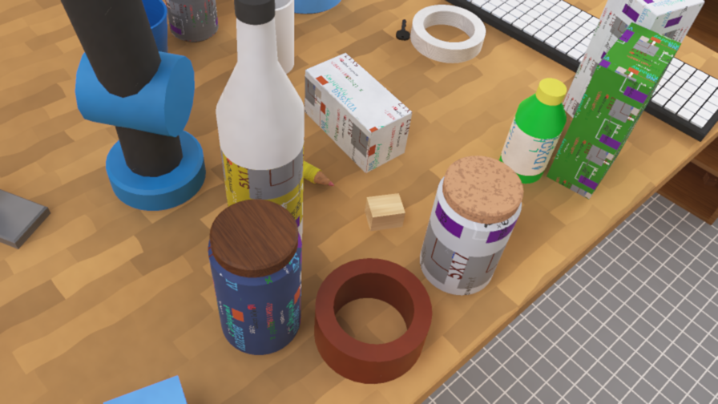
**Question:** camera to the key at pixel (402, 32) distance pls
**Answer:** roughly 947 millimeters

**Question:** If I drew a straight line from the box at pixel (611, 107) to the key at pixel (402, 32), how long would it be?
**Answer:** roughly 370 millimeters

**Question:** Looking at this photo, what's the depth of the spot at pixel (286, 217)?
**Answer:** roughly 532 millimeters

**Question:** Which is farther away in this picture, the bottle at pixel (261, 118) or the box at pixel (611, 107)?
**Answer:** the box

